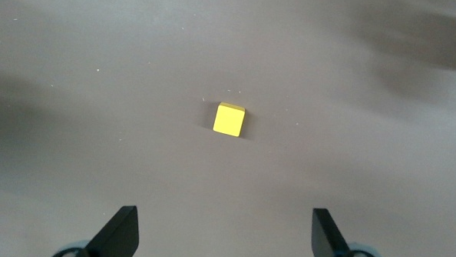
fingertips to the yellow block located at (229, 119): 392 millimetres
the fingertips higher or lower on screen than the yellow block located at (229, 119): lower
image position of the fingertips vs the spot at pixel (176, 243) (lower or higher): higher
